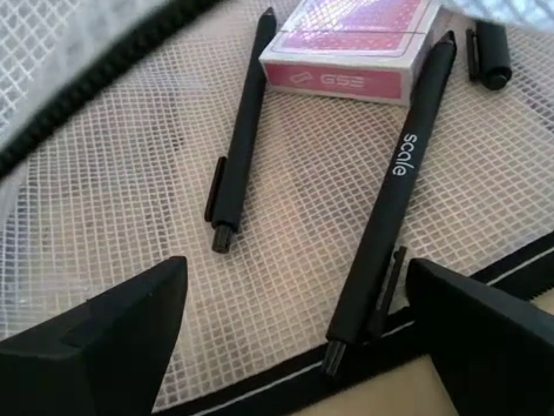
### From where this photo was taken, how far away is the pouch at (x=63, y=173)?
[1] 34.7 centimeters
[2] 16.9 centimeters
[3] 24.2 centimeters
[2]

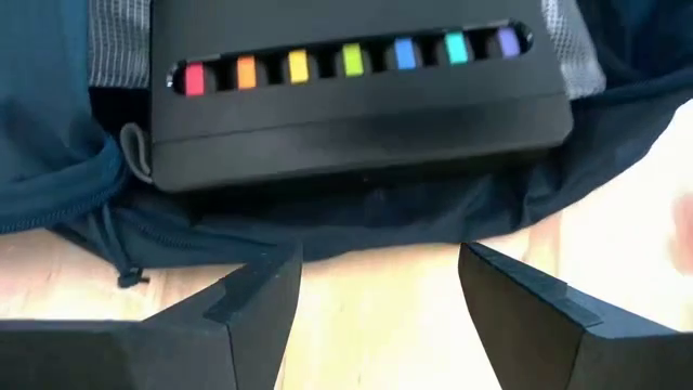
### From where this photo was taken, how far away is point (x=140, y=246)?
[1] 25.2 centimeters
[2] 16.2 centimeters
[2]

